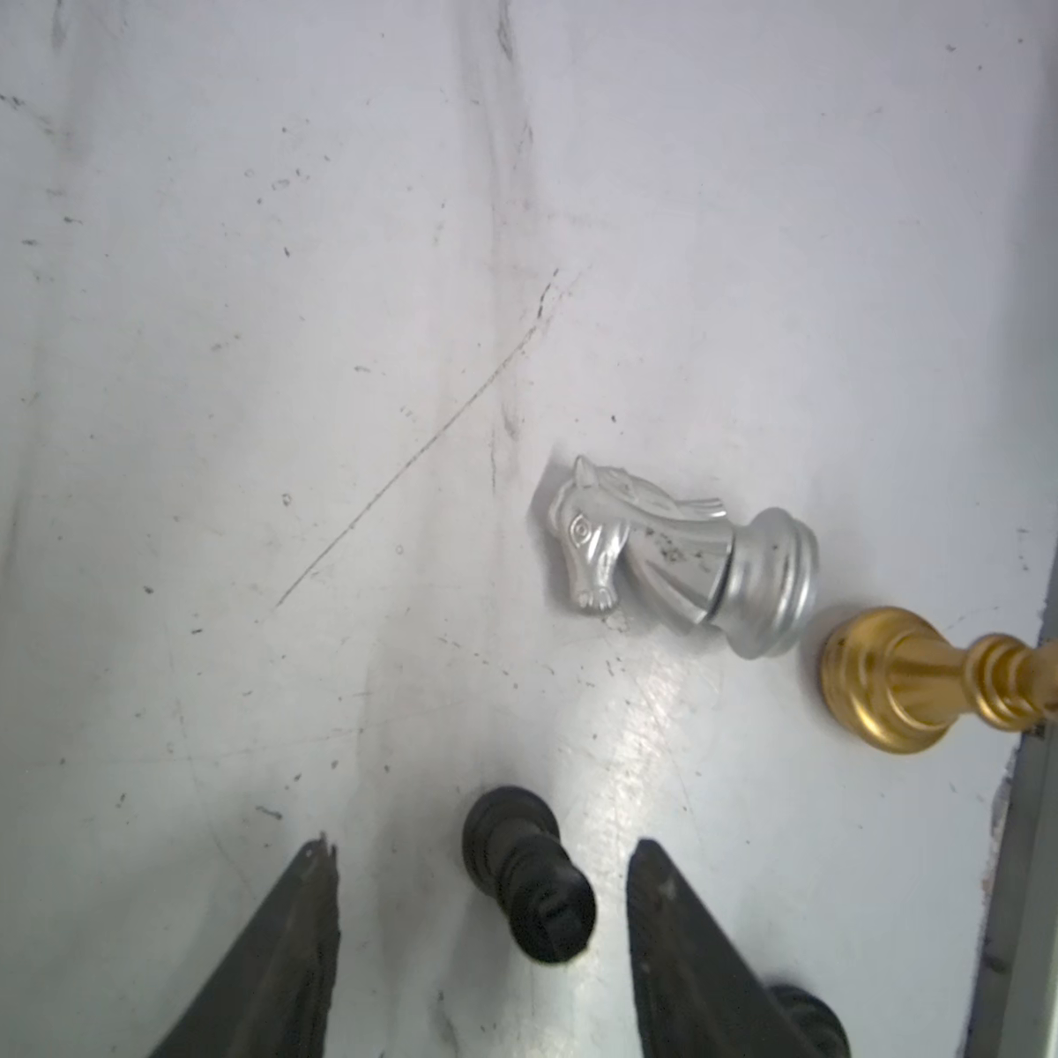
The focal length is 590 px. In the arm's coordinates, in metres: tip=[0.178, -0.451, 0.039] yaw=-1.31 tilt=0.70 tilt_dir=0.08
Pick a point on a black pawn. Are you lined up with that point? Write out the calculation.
Black pawn: pixel (528, 876)
Spot straight below the gripper: (447, 830)
Error right in the picture: about 0.009 m
Error up in the picture: about 0.000 m
Picture right, in the arm's axes = (cos(yaw), sin(yaw)) = (cos(-1.31), sin(-1.31)) = (0.258, -0.966)
Picture up, in the arm's axes = (-sin(yaw), cos(yaw)) = (0.966, 0.258)
Move = error right * picture right + error up * picture up = 0.009 * (0.258, -0.966) + 0.000 * (0.966, 0.258) = (0.002, -0.009) m
New position = tip + move = (0.178, -0.451) + (0.002, -0.009) = (0.180, -0.460) m
Distance to move = sqrt(0.002^2 + (-0.009)^2) = 0.009 m
Lined up (within 0.02 m)? 0.009 < 0.02, so yes
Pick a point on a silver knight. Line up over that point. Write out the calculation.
Silver knight: pixel (685, 574)
Spot straight below the gripper: (447, 830)
Error right in the picture: about 0.043 m
Error up in the picture: about 0.044 m
Picture right, in the arm's axes = (cos(yaw), sin(yaw)) = (cos(-1.31), sin(-1.31)) = (0.258, -0.966)
Picture up, in the arm's axes = (-sin(yaw), cos(yaw)) = (0.966, 0.258)
Move = error right * picture right + error up * picture up = 0.043 * (0.258, -0.966) + 0.044 * (0.966, 0.258) = (0.054, -0.030) m
New position = tip + move = (0.178, -0.451) + (0.054, -0.030) = (0.232, -0.481) m
Distance to move = sqrt(0.054^2 + (-0.030)^2) = 0.062 m
Already lined up (within 0.02 m)? 0.062 >= 0.02, so no
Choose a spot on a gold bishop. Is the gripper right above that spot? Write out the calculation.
Gold bishop: pixel (967, 689)
Spot straight below the gripper: (447, 830)
Error right in the picture: about 0.089 m
Error up in the picture: about 0.025 m
Picture right, in the arm's axes = (cos(yaw), sin(yaw)) = (cos(-1.31), sin(-1.31)) = (0.258, -0.966)
Picture up, in the arm's axes = (-sin(yaw), cos(yaw)) = (0.966, 0.258)
Move = error right * picture right + error up * picture up = 0.089 * (0.258, -0.966) + 0.025 * (0.966, 0.258) = (0.047, -0.080) m
New position = tip + move = (0.178, -0.451) + (0.047, -0.080) = (0.225, -0.531) m
Distance to move = sqrt(0.047^2 + (-0.080)^2) = 0.093 m
Lined up (within 0.02 m)? 0.093 >= 0.02, so no
